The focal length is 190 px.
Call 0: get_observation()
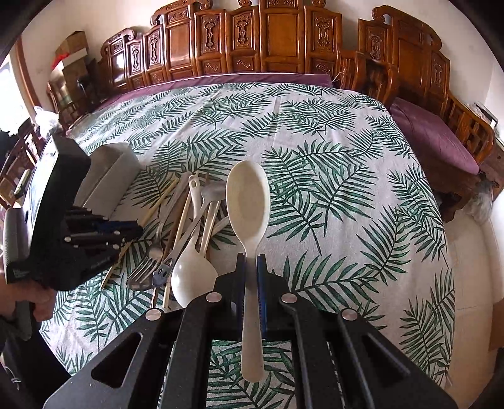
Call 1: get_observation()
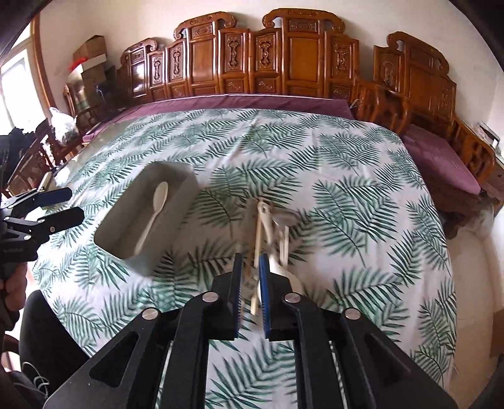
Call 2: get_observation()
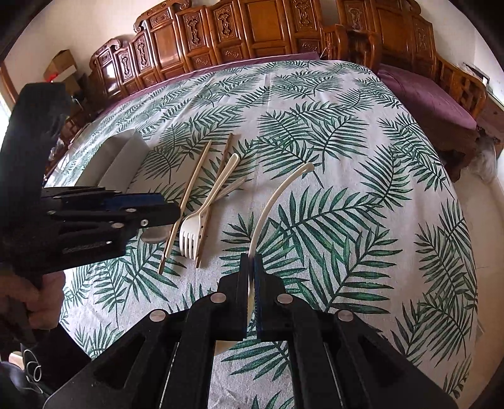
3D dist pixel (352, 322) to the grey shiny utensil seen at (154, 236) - 21.3 cm
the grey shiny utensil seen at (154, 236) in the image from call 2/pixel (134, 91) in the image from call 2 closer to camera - the grey shiny utensil seen at (154, 236) in the image from call 2
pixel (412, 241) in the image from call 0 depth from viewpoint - 18.4 cm
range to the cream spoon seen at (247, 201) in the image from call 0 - 14.1 cm
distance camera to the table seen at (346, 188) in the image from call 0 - 24.1 cm
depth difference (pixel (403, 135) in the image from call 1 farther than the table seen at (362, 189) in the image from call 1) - 21.5 cm
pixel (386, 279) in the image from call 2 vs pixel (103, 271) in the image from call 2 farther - pixel (103, 271) in the image from call 2
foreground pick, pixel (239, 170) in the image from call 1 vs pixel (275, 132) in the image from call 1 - pixel (239, 170) in the image from call 1
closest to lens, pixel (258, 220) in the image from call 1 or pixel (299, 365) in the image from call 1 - pixel (299, 365) in the image from call 1
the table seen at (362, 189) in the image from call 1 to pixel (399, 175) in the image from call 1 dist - 14.4 cm
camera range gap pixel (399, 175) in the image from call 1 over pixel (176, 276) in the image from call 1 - 10.7 cm
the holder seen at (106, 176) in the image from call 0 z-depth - 22.5 cm
